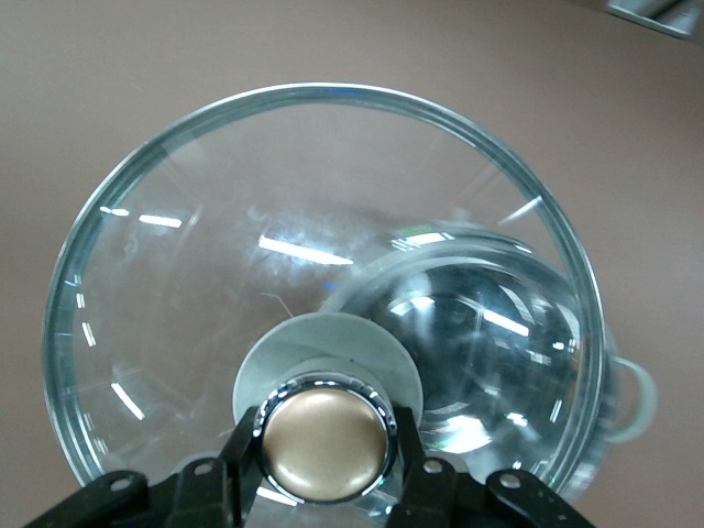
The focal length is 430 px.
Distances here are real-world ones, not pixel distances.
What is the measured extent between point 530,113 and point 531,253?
0.936 ft

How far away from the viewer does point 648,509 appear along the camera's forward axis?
1.530 ft

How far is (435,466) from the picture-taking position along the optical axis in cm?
11.5

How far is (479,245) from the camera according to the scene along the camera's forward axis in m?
0.200

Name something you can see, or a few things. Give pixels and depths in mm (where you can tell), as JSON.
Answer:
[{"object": "tan knob", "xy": [327, 440], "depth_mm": 132}, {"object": "glass", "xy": [472, 342]}]

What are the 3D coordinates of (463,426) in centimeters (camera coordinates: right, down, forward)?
(5.6, 8.1, 21.9)

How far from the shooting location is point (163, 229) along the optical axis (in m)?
0.270

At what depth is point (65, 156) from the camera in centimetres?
42.3

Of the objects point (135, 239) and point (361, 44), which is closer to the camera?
point (135, 239)

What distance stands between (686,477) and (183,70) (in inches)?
26.80

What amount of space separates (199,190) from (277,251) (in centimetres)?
7.1

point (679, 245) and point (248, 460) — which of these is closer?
point (248, 460)

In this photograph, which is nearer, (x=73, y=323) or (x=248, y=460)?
(x=248, y=460)

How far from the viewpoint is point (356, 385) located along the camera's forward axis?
13.4 centimetres

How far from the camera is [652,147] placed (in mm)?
428

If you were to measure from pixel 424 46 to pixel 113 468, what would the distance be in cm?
42.1

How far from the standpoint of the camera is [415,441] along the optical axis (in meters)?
0.132

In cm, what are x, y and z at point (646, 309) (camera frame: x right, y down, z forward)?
(30.6, 4.3, 44.5)
